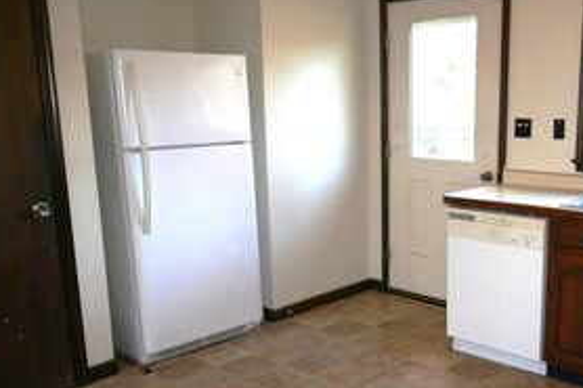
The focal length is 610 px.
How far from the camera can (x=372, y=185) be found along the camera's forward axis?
4.56 meters

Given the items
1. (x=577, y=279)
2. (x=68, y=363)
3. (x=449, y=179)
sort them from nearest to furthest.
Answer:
1. (x=577, y=279)
2. (x=68, y=363)
3. (x=449, y=179)

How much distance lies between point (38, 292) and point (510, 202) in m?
2.39

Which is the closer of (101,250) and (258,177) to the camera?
(101,250)

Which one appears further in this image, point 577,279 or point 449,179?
point 449,179

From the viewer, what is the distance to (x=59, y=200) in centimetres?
327

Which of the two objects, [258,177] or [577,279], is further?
[258,177]

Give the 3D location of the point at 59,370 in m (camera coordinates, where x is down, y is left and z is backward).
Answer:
(0.91, 1.14, -3.34)

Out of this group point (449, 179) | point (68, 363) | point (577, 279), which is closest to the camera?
point (577, 279)

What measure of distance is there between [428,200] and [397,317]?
2.78 ft

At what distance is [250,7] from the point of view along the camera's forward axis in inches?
156

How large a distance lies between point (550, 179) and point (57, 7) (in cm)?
272

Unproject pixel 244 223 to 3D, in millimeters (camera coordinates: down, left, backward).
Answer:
(189, 257, -3851)

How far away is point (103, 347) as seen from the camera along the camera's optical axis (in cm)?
347

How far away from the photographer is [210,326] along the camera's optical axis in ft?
12.3

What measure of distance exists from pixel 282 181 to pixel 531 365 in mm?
1949

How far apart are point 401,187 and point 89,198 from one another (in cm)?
205

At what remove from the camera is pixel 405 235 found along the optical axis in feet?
14.3

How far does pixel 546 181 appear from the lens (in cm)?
345

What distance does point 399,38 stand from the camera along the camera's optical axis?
13.8ft

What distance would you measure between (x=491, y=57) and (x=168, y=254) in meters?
2.24

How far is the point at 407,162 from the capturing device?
14.0ft

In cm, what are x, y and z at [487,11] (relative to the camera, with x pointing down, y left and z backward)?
(-112, -121, -366)
